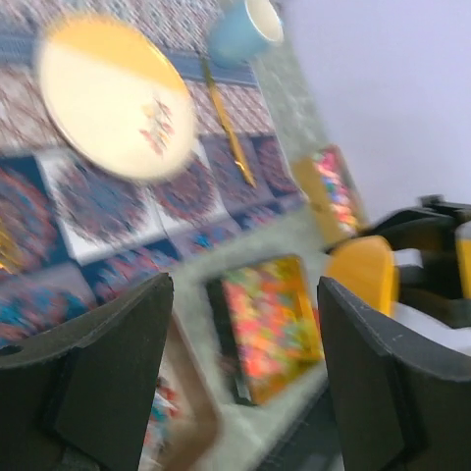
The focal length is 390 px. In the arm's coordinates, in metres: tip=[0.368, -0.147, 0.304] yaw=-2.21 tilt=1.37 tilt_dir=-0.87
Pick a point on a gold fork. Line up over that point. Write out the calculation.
Gold fork: at (2, 252)
Where the gripper would land: (7, 339)
Gap right in the picture ≈ -0.021 m
Gap up in the picture ≈ 0.074 m
Picture right, in the arm's axes = (cos(yaw), sin(yaw)) = (cos(-2.21), sin(-2.21)) = (-0.597, -0.803)
Picture up, in the arm's axes = (-sin(yaw), cos(yaw)) = (0.803, -0.597)
Move = gap right × picture right + gap up × picture up = -0.021 × (-0.597, -0.803) + 0.074 × (0.803, -0.597) = (0.072, -0.027) m
New position = tip + move = (0.368, -0.147) + (0.072, -0.027) = (0.440, -0.174) m
Length of the move = √(0.072² + (-0.027)²) = 0.077 m
Lined up already (within 0.02 m)? 0.077 ≥ 0.02, so no
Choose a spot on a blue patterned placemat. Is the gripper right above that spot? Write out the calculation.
Blue patterned placemat: at (94, 233)
Where the gripper would land: (7, 339)
Gap right in the picture ≈ 0.057 m
Gap up in the picture ≈ 0.118 m
Picture right, in the arm's axes = (cos(yaw), sin(yaw)) = (cos(-2.21), sin(-2.21)) = (-0.597, -0.803)
Picture up, in the arm's axes = (-sin(yaw), cos(yaw)) = (0.803, -0.597)
Move = gap right × picture right + gap up × picture up = 0.057 × (-0.597, -0.803) + 0.118 × (0.803, -0.597) = (0.061, -0.116) m
New position = tip + move = (0.368, -0.147) + (0.061, -0.116) = (0.429, -0.263) m
Length of the move = √(0.061² + (-0.116)²) = 0.131 m
Lined up (within 0.02 m)? 0.131 ≥ 0.02, so no
